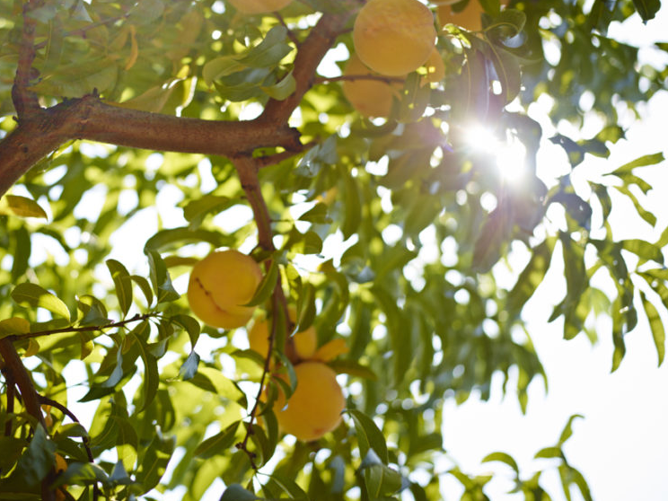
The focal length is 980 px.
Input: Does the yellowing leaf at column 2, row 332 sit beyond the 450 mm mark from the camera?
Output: Yep
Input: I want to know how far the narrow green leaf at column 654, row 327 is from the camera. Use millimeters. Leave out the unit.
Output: 967
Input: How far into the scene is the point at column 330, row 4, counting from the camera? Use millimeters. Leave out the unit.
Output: 957
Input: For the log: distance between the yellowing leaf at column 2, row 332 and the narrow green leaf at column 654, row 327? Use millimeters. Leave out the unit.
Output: 629
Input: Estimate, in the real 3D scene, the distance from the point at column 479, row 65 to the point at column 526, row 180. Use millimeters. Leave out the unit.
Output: 129
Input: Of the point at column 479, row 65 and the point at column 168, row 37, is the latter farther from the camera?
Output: Yep
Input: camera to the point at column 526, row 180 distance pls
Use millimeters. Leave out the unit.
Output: 940
